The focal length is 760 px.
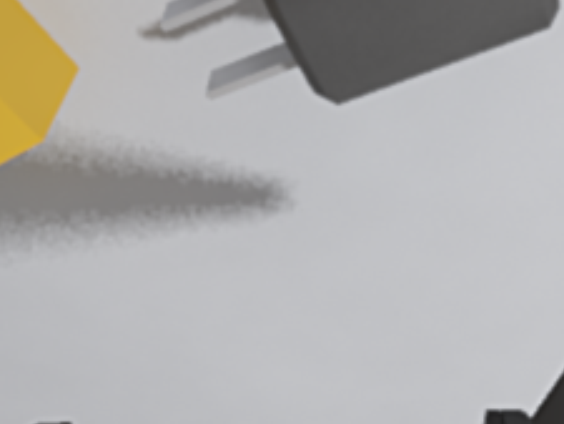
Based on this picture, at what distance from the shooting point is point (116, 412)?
20.7 cm

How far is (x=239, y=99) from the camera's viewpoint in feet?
0.45

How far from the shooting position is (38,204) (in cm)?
15.7

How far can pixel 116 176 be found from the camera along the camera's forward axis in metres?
0.15

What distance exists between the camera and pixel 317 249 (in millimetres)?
161

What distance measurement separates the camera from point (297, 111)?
138 millimetres
